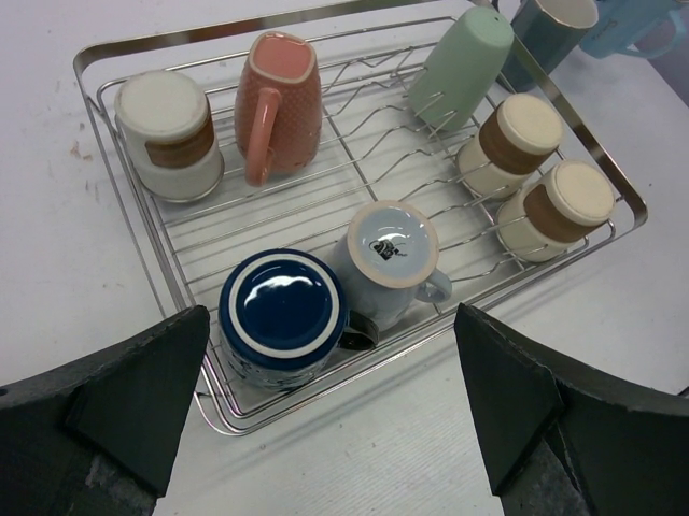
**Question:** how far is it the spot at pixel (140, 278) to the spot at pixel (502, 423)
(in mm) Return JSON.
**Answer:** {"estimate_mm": 339}

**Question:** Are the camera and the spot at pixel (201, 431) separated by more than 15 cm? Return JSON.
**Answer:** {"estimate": true}

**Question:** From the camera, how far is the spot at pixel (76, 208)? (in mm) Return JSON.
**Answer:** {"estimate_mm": 373}

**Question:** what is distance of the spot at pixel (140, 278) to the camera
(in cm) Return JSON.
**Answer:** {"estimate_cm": 36.2}

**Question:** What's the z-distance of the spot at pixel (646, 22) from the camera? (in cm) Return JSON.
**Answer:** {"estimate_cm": 50.3}

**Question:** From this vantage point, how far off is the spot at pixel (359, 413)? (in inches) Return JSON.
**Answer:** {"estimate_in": 14.2}

